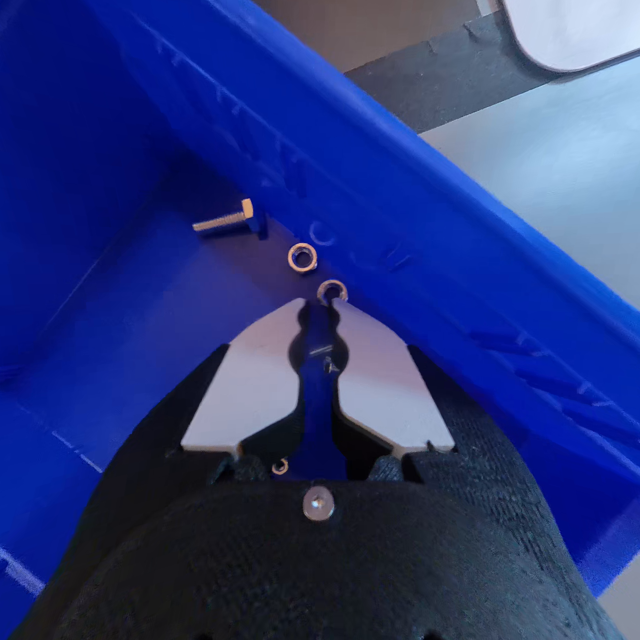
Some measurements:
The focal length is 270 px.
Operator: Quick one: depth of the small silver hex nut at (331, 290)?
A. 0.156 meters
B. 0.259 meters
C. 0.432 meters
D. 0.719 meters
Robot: A. 0.156 meters
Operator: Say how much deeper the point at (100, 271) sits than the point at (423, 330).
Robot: 0.021 meters
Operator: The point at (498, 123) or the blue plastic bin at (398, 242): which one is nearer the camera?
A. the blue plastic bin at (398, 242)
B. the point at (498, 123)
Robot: A. the blue plastic bin at (398, 242)
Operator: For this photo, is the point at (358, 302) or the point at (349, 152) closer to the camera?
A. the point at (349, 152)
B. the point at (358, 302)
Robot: A. the point at (349, 152)
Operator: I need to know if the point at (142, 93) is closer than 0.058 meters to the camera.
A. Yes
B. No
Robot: B. No
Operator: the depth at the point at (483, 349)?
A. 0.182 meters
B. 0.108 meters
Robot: B. 0.108 meters
